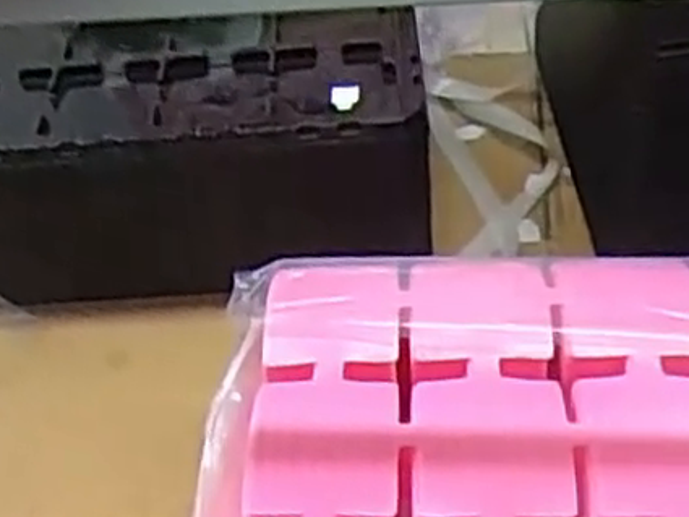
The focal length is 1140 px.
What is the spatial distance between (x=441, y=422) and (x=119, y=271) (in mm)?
291

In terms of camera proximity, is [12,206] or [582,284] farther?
[12,206]

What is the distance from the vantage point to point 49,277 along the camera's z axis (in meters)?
0.78

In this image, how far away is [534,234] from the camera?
0.84 metres

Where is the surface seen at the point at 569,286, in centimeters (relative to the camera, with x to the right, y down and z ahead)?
(12.4, 1.5, 64.1)

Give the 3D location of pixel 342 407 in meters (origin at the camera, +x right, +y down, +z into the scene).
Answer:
(-0.001, 0.076, 0.581)

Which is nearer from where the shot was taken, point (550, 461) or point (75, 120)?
point (550, 461)

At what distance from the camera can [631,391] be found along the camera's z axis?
1.921 ft

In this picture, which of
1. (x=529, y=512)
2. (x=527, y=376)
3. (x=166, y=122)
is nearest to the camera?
(x=529, y=512)

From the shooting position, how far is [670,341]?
0.61 meters

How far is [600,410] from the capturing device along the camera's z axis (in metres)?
0.57

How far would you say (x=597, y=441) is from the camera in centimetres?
55.2

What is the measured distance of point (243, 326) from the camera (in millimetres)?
652

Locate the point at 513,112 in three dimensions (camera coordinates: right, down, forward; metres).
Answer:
(0.138, -0.120, 0.956)

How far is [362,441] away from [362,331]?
0.275 feet

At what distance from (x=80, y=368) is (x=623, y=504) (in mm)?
392

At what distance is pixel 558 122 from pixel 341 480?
0.47 m

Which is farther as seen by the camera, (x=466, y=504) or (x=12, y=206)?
(x=12, y=206)

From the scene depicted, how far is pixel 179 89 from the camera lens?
0.80 m

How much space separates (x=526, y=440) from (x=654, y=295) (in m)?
0.13

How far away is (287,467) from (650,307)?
219mm

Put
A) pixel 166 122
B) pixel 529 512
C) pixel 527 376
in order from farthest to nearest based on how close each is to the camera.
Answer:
pixel 166 122 → pixel 527 376 → pixel 529 512

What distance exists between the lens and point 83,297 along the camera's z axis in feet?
2.60
